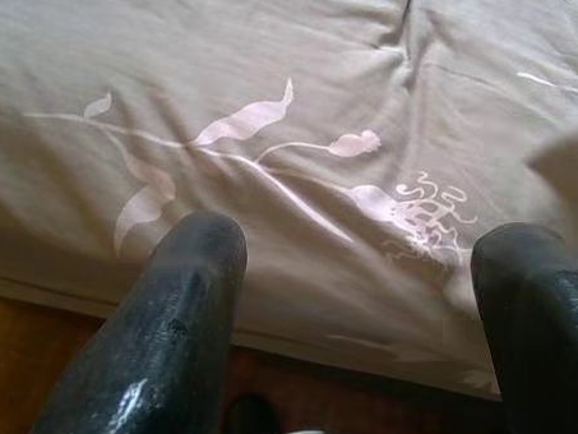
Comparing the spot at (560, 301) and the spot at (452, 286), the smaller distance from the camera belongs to the spot at (560, 301).
